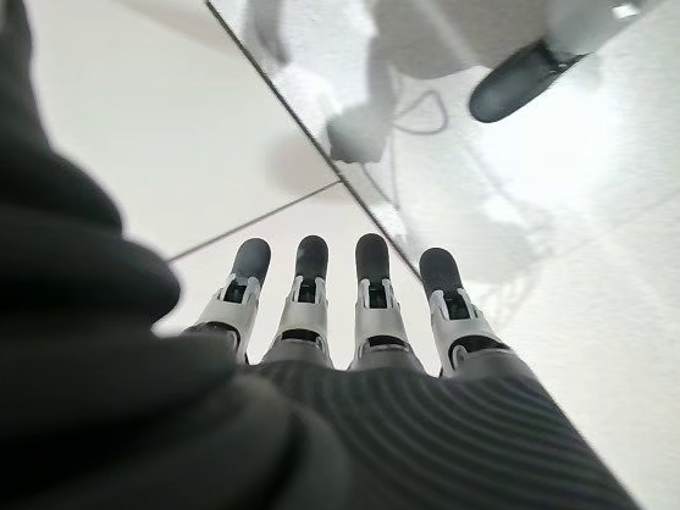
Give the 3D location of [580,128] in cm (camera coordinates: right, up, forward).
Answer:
(33.2, 17.5, 52.8)

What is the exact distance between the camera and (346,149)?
1.966 ft

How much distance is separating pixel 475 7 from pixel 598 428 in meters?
0.678

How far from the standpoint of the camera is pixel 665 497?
622mm

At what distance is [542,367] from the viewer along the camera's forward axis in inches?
24.59

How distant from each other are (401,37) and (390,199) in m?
0.236

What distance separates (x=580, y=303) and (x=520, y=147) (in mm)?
257

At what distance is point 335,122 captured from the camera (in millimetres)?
590

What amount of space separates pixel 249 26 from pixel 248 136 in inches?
10.53

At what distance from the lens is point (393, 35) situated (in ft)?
1.764

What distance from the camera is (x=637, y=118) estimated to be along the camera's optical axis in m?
0.505

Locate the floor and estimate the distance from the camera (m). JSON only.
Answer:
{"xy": [587, 266], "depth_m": 0.570}

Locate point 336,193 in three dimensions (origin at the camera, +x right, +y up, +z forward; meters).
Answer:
(-0.006, 0.093, 0.544)

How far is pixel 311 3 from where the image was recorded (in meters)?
0.543

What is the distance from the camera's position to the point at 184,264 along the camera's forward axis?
0.239 metres
